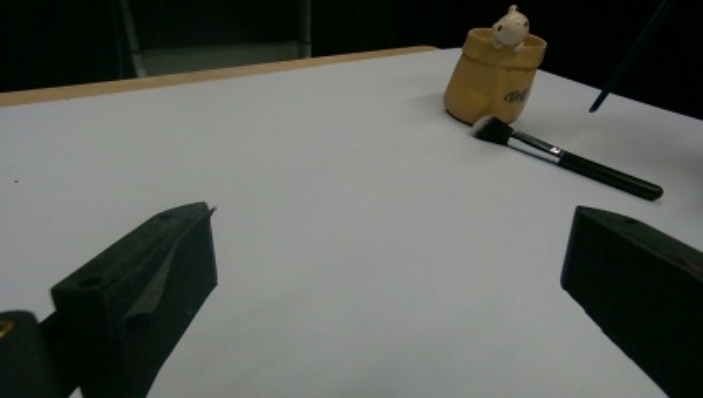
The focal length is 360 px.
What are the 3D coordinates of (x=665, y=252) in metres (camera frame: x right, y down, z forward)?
(0.059, 0.010, 0.067)

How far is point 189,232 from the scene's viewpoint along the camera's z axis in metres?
0.07

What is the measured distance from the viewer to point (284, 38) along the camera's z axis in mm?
1795

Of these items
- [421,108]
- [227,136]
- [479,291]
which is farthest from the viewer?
[421,108]

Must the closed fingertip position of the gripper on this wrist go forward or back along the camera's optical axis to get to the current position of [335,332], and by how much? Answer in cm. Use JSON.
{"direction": "forward", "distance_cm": 5.1}

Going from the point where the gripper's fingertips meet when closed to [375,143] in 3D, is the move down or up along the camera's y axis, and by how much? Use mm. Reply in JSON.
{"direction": "up", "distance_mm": 57}

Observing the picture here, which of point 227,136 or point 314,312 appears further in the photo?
point 227,136

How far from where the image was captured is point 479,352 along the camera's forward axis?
0.16m

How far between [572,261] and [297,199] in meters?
0.18

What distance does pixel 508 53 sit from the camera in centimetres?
31.6

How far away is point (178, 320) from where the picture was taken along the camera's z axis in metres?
0.07

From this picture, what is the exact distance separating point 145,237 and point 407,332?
0.13 meters

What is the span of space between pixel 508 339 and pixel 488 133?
0.21 metres

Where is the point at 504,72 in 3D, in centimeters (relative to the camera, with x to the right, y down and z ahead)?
(13.8, -11.6, 32.5)

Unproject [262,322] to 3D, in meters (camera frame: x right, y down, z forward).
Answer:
(-0.041, 0.057, 0.165)

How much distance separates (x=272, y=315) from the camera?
0.553 feet

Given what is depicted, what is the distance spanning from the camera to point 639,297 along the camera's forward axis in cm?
7.1

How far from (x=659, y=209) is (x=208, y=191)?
0.33m

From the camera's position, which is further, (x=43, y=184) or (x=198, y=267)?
(x=43, y=184)

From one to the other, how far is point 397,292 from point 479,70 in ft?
0.80

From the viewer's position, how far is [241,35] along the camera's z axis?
5.569 feet

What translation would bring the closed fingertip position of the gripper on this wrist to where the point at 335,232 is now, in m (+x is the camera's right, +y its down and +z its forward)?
(-0.020, 0.013, 0.105)

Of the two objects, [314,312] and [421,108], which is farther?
[421,108]

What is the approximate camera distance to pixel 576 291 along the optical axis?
0.286 ft

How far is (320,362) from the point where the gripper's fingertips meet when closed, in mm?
77

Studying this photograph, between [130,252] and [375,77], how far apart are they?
1.464 feet

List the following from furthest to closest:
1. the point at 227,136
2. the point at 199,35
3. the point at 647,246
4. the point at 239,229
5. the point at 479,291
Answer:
1. the point at 199,35
2. the point at 227,136
3. the point at 239,229
4. the point at 479,291
5. the point at 647,246
